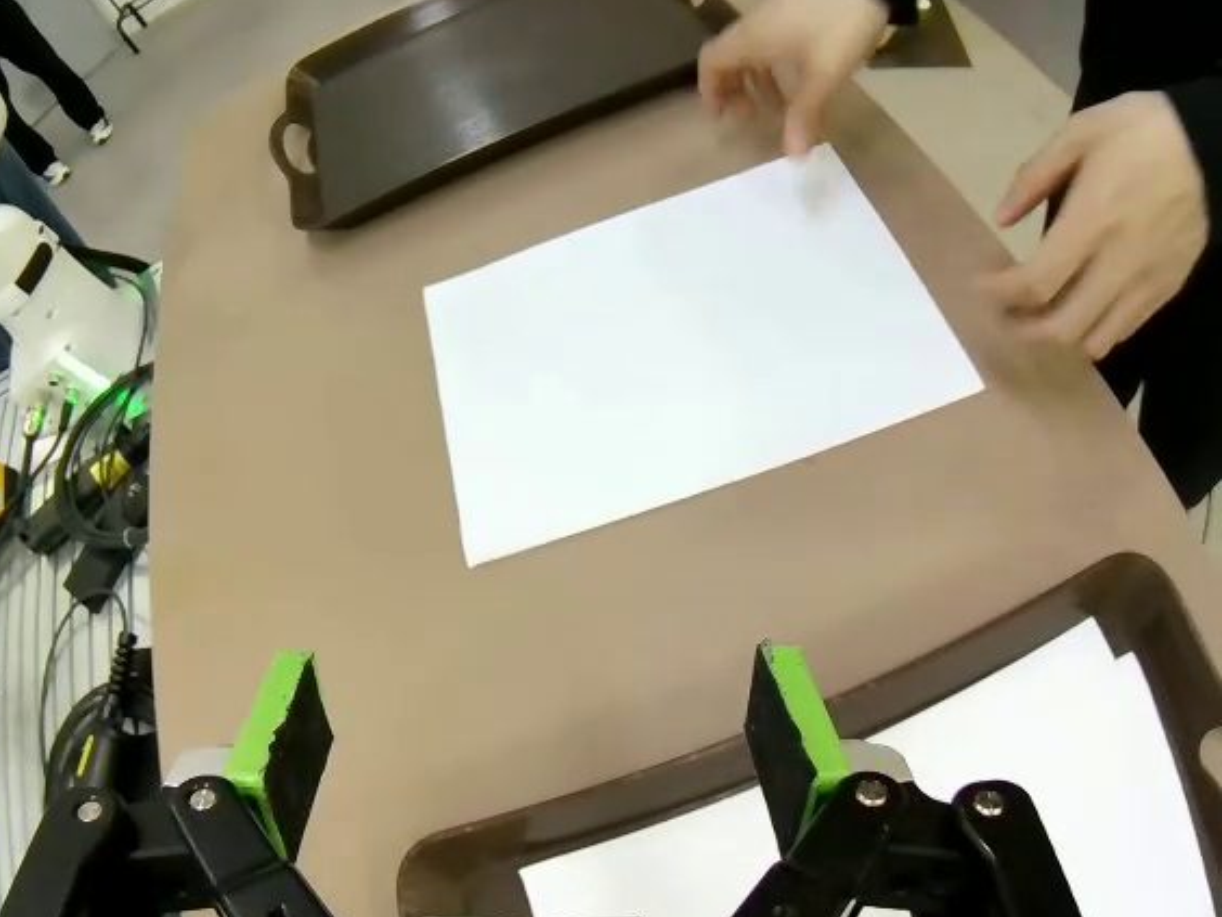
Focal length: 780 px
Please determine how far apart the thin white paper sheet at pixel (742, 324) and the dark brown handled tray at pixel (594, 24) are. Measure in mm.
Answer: 363 millimetres
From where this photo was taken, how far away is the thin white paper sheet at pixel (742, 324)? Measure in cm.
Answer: 44.3 centimetres
